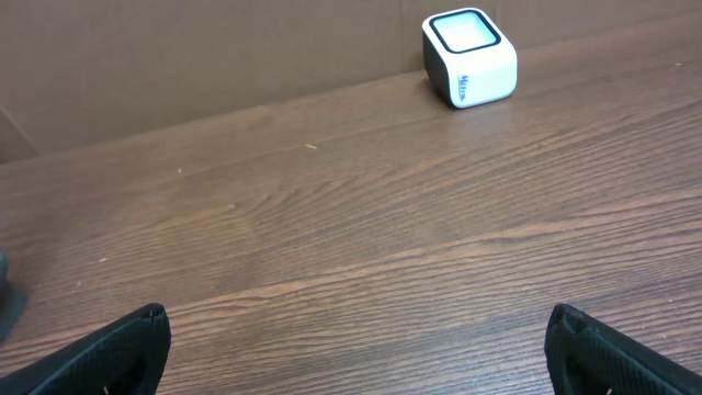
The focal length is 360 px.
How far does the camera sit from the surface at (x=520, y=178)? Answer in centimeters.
About 33.4 cm
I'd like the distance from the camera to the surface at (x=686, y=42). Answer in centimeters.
About 50.0 cm
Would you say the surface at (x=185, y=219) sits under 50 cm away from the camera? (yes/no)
Yes
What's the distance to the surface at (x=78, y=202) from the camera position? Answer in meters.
About 0.440 m
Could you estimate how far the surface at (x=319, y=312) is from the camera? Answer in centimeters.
About 25.7 cm
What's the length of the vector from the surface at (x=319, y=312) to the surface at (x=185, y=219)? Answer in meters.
About 0.199 m
